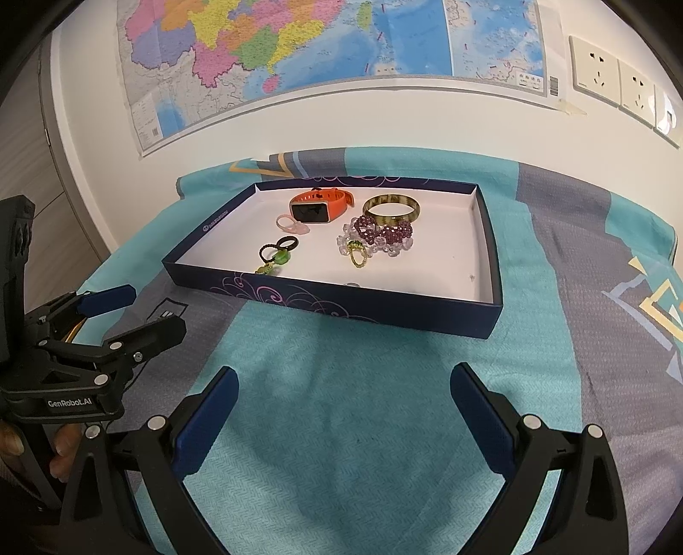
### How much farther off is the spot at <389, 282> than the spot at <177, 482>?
approx. 157 mm

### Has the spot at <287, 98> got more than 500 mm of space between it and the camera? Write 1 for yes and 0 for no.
0

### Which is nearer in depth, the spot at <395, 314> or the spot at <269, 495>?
the spot at <269, 495>

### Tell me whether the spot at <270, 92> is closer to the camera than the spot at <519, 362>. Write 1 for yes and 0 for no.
0

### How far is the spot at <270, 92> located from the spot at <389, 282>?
approx. 380 mm

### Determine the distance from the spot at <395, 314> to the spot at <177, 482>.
approx. 142 mm

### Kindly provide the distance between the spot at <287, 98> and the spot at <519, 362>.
approx. 450 mm

